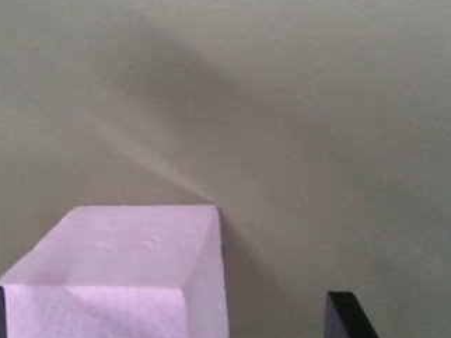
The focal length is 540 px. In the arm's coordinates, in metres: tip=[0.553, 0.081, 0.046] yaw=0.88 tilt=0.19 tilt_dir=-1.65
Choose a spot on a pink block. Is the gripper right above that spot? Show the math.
Pink block: at (116, 303)
Where the gripper would land: (166, 318)
Offset right in the picture ≈ -0.010 m
Offset up in the picture ≈ 0.011 m
Picture right, in the arm's axes = (cos(yaw), sin(yaw)) = (cos(0.88), sin(0.88)) = (0.637, 0.771)
Picture up, in the arm's axes = (-sin(yaw), cos(yaw)) = (-0.771, 0.637)
Move = offset right × picture right + offset up × picture up = -0.010 × (0.637, 0.771) + 0.011 × (-0.771, 0.637) = (-0.015, -0.001) m
New position = tip + move = (0.553, 0.081) + (-0.015, -0.001) = (0.538, 0.080) m
Distance to move = √((-0.015)² + (-0.001)²) = 0.015 m
Lined up (within 0.02 m)? 0.015 < 0.02, so yes
